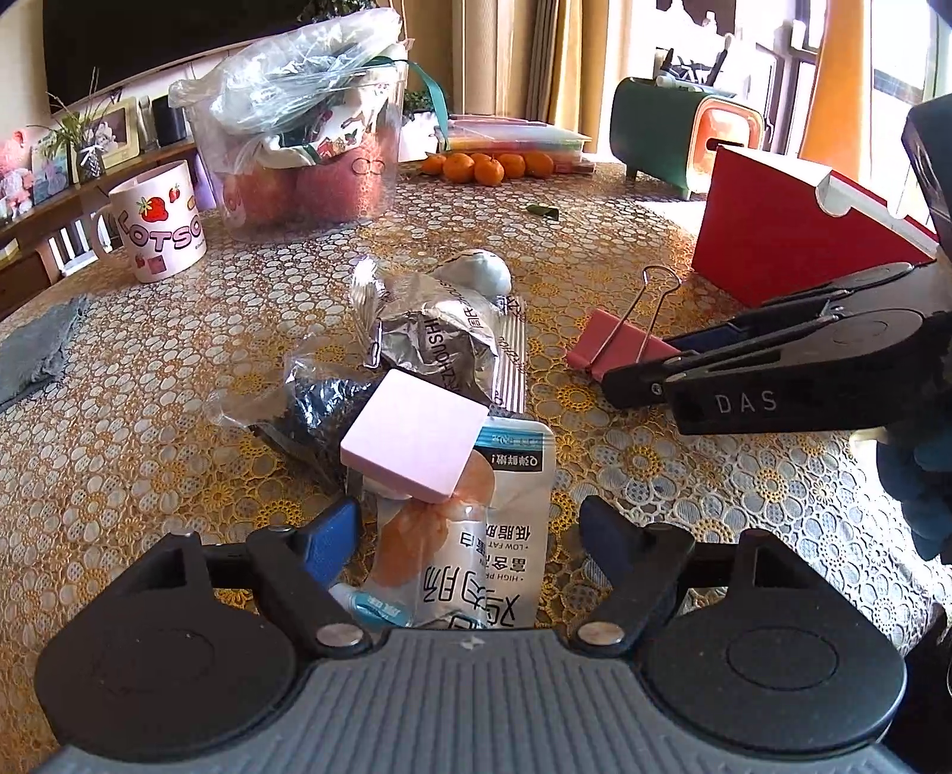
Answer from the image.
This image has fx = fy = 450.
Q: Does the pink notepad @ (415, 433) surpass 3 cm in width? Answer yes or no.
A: yes
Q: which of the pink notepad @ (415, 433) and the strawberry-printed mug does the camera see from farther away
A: the strawberry-printed mug
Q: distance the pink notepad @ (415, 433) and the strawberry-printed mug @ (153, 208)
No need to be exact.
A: 33 cm
